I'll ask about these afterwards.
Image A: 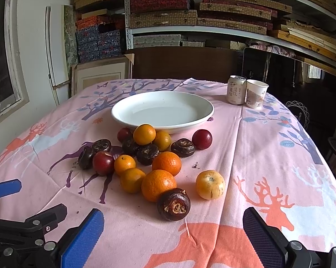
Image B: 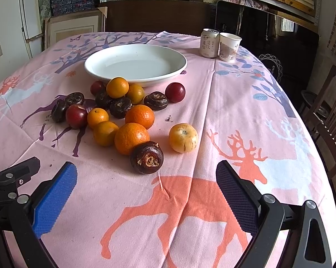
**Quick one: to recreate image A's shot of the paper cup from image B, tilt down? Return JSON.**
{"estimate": "no"}

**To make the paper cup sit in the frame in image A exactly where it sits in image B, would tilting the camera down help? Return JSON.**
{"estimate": "yes"}

